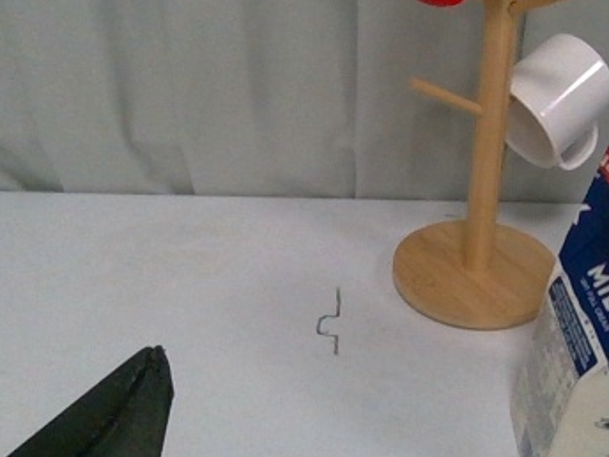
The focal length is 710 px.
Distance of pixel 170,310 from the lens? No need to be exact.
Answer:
around 0.52 meters
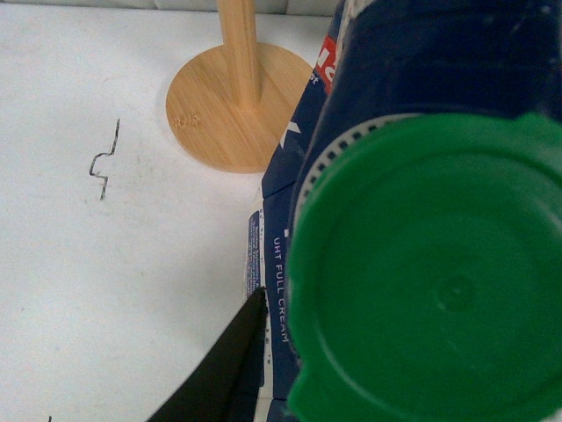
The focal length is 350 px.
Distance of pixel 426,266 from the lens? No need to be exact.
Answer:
around 0.06 meters
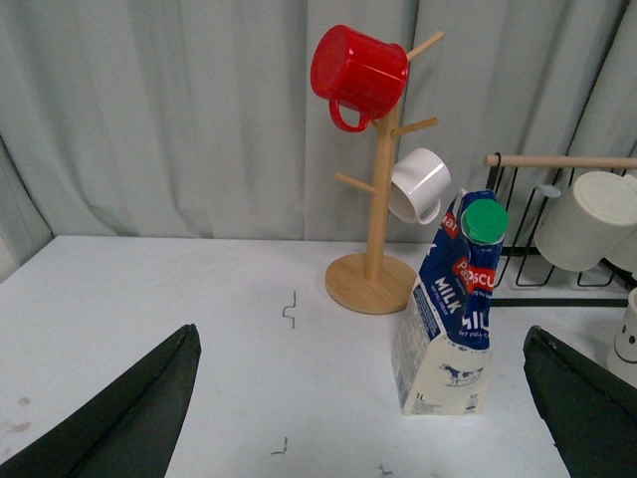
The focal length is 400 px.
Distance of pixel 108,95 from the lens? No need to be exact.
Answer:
around 0.49 meters
